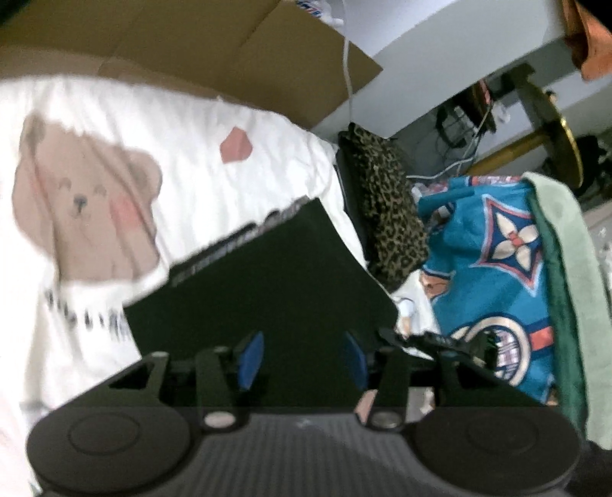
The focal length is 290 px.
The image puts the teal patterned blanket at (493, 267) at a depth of 20 inches.
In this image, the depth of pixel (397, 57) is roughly 16 inches.
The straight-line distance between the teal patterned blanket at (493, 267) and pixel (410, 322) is 9 inches.
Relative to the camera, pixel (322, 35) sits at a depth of 14 inches.
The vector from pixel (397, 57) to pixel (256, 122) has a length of 12 inches.
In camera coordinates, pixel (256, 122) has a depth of 17 inches.
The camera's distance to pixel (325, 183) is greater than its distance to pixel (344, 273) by 4 inches.
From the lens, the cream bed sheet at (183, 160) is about 12 inches away.
